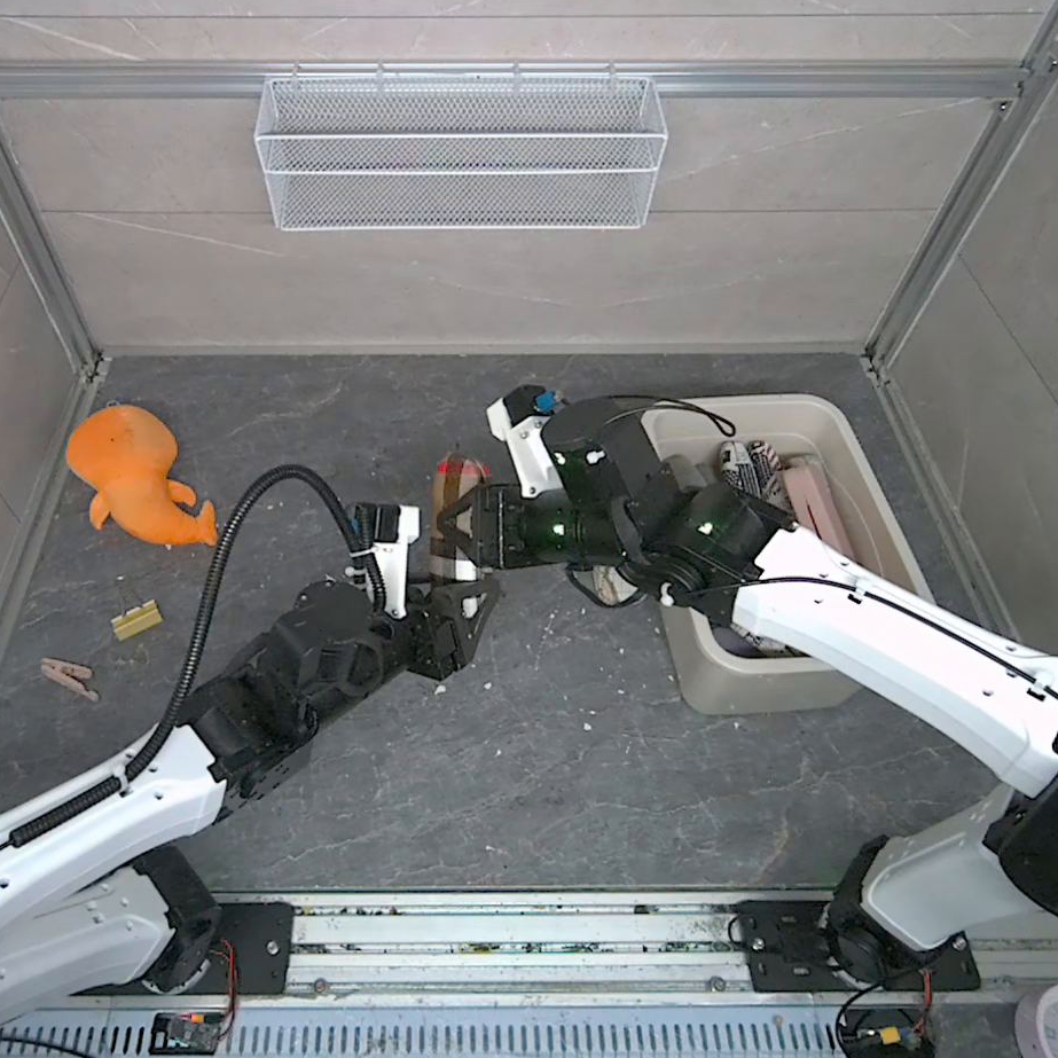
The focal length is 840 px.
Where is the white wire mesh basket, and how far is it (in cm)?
(314, 134), 93.8 cm
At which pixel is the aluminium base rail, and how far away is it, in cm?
(388, 978), 74.6 cm
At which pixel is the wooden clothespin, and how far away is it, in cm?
(75, 676), 91.2 cm
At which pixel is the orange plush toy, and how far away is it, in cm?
(126, 453), 101.6 cm
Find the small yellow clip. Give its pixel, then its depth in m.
(147, 616), 0.953 m
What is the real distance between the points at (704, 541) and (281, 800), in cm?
53.9
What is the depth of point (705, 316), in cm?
122.2
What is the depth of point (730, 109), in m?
0.993
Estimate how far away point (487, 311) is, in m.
1.216
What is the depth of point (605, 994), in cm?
73.8
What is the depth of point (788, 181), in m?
1.052
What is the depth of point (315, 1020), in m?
0.721
